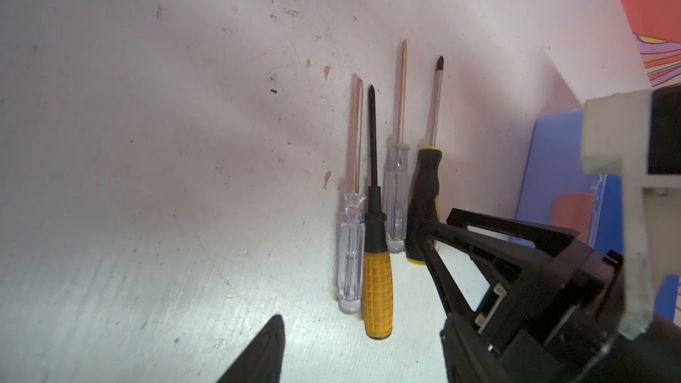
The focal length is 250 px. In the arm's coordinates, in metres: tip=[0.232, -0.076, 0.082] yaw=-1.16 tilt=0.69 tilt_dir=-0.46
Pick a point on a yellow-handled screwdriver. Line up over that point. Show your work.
Yellow-handled screwdriver: pixel (378, 269)
Spot straight below the gripper: (296, 271)
Offset right in the picture ≈ 0.050 m
Offset up in the picture ≈ -0.003 m
Picture right, in the arm's axes = (cos(yaw), sin(yaw)) = (cos(-1.16), sin(-1.16)) = (0.399, -0.917)
Picture up, in the arm's axes = (-sin(yaw), cos(yaw)) = (0.917, 0.399)
Move = offset right · picture right + offset up · picture up = 0.050 · (0.399, -0.917) + (-0.003) · (0.917, 0.399) = (0.017, -0.047) m
Goal = tip + move = (0.232, -0.076) + (0.017, -0.047) = (0.249, -0.123) m
Distance to move = √(0.017² + (-0.047)²) = 0.050 m
Lined up before moving (within 0.02 m)? 0.050 ≥ 0.02, so no
